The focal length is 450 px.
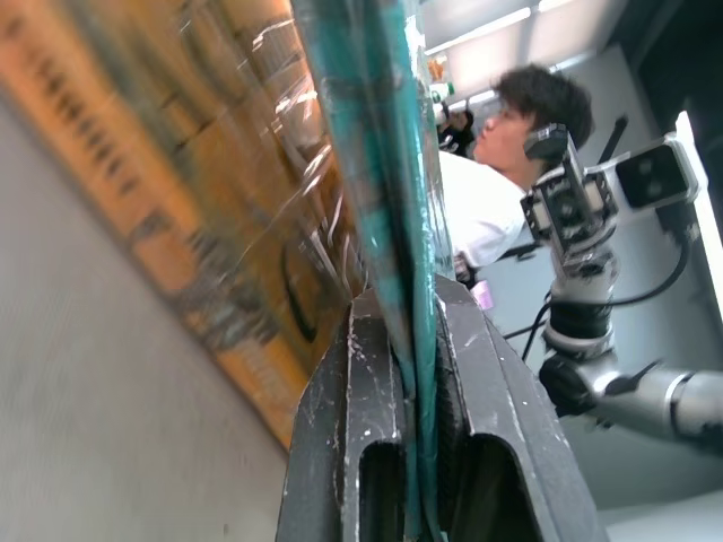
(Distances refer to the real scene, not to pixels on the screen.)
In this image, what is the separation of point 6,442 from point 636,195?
376 millimetres

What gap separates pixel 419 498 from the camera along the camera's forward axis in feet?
0.227

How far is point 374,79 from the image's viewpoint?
0.059 metres

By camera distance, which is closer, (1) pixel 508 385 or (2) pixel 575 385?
(1) pixel 508 385

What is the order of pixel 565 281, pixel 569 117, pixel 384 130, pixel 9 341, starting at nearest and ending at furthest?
pixel 384 130 → pixel 9 341 → pixel 565 281 → pixel 569 117

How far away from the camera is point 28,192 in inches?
3.60

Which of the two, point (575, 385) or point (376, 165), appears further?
point (575, 385)

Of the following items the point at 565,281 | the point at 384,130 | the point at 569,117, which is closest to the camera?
the point at 384,130

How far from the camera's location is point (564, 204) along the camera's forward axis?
0.339 m

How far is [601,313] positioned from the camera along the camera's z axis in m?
0.392

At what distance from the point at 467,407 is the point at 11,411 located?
83 millimetres

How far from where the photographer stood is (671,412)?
369 millimetres

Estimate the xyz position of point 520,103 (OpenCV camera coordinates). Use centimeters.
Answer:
(34.1, -36.6, 95.3)

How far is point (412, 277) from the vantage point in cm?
6.5

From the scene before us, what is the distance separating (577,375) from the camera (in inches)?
16.43

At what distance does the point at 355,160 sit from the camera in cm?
6.2

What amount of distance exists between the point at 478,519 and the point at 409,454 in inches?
0.51

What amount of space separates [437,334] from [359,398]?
0.016 metres

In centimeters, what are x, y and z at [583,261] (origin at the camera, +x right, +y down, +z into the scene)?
(18.0, -0.9, 36.0)

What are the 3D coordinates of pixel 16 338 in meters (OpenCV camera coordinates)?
(-0.068, 0.013, 0.086)

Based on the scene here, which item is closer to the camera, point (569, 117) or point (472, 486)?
point (472, 486)

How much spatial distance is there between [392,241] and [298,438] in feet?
0.100
